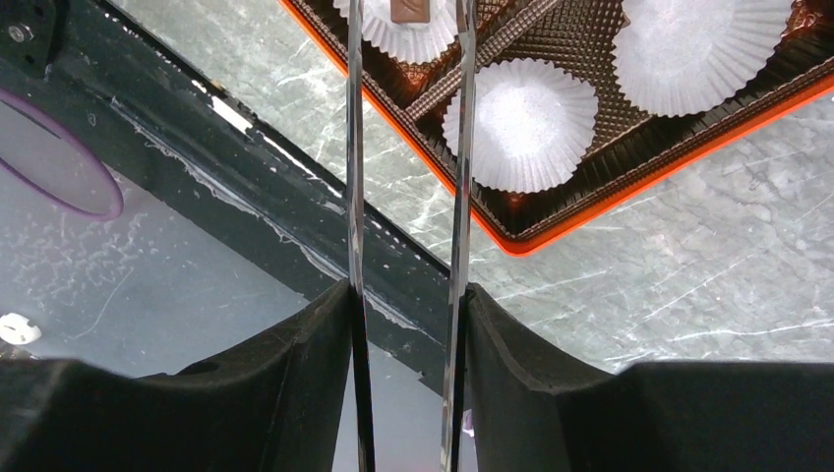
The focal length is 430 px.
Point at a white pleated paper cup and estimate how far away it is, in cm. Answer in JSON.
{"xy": [537, 105], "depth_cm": 25.3}
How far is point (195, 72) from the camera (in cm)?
29.3
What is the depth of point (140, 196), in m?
0.361
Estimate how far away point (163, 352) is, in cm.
49.2
